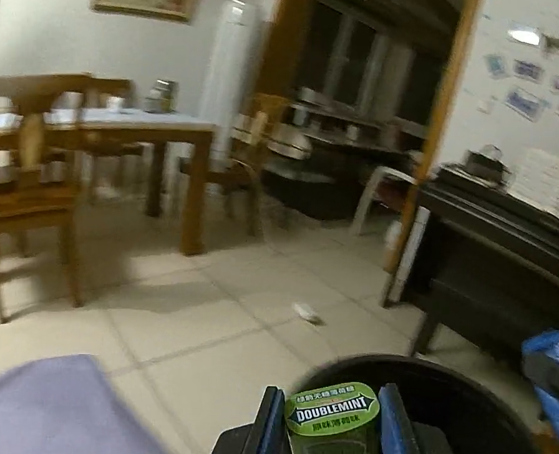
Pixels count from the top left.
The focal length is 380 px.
### Depth-wise, which is further back, point 476,160 or point 361,179?
Point 361,179.

### How far back from the lens is point 489,242?
1.80 metres.

### Could you tell me how far apart point 489,242 and point 126,147 really are?
2.64 metres.

### How far from the camera would you say point 30,393 is?
0.26 metres.

### distance camera point 421,400
0.38 metres.

### Please identify which of point 474,264 and point 126,147 is nearest the camera.
Point 474,264.

